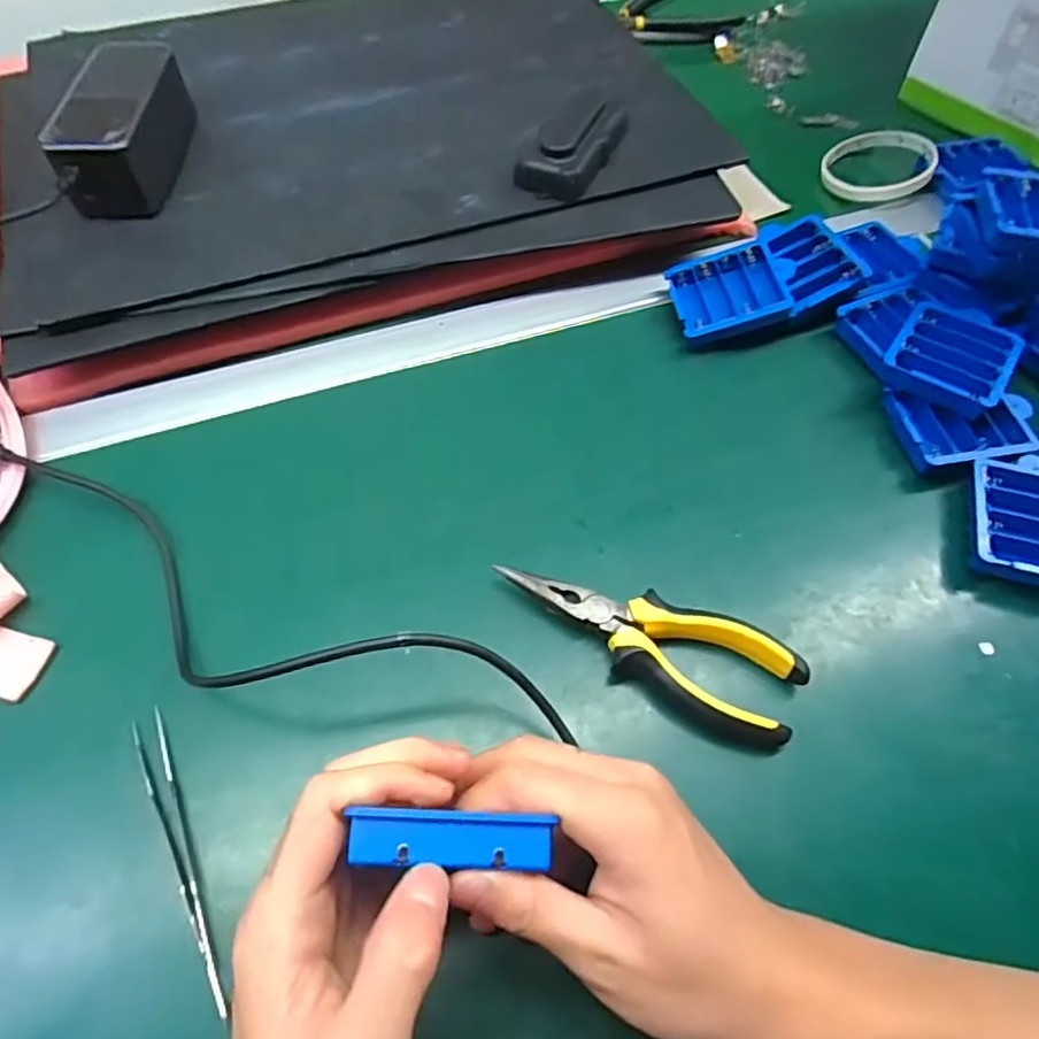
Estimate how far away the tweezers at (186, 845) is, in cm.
29.0
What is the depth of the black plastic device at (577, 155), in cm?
47.8
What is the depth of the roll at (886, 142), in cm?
55.2
